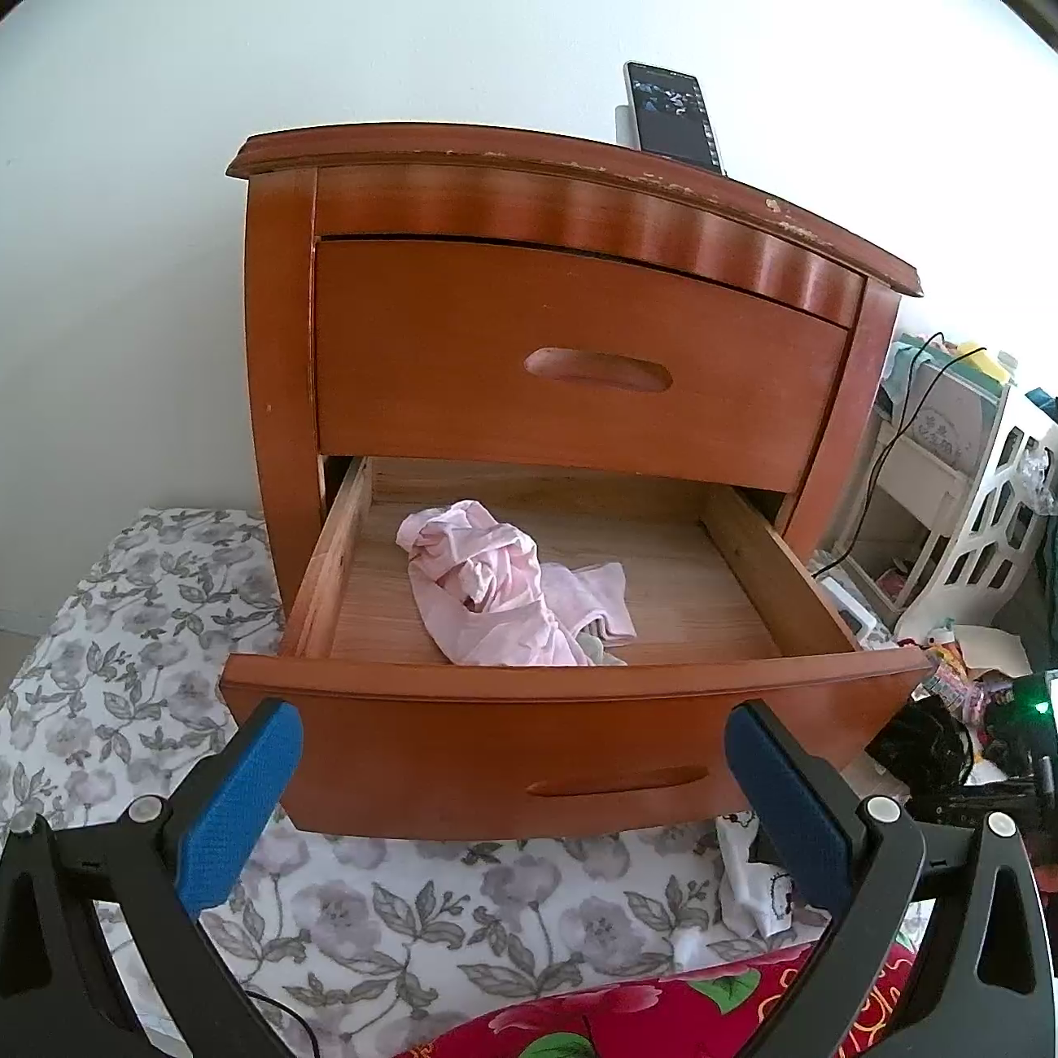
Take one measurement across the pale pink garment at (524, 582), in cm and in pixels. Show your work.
Physical span: about 16.9 cm
Opposite edges: (410, 582), (624, 582)
Span in the image = 624 - 410 = 214 px
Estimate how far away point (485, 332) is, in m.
0.284
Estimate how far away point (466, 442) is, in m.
0.327
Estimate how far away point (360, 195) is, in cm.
22.2
